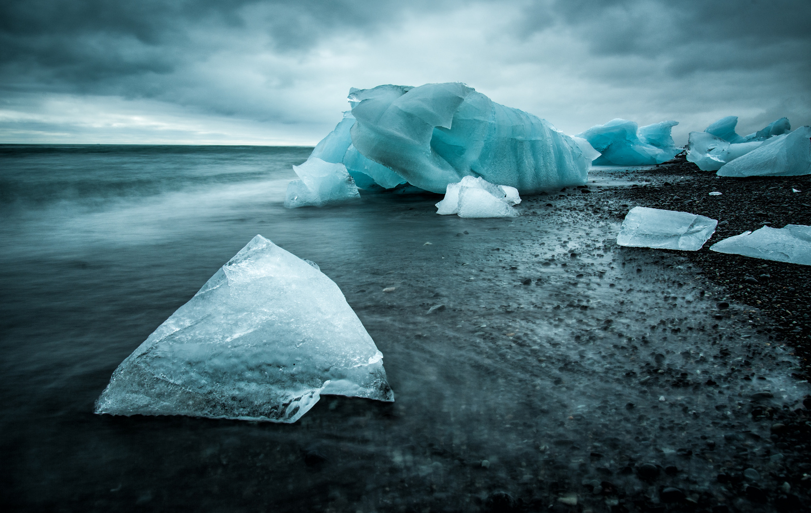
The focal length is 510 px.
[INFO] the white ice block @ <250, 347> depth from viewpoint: 1315 millimetres
